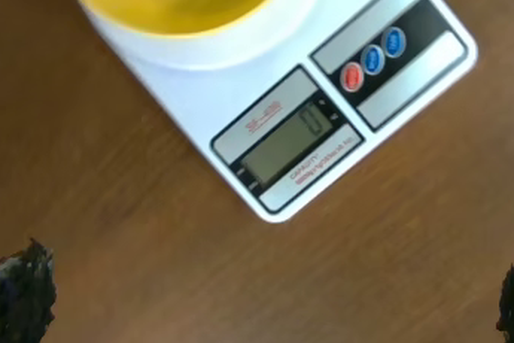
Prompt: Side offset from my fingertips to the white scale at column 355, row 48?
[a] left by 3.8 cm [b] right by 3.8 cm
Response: [b]

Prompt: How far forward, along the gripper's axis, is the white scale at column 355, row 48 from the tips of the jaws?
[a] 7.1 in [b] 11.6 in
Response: [a]

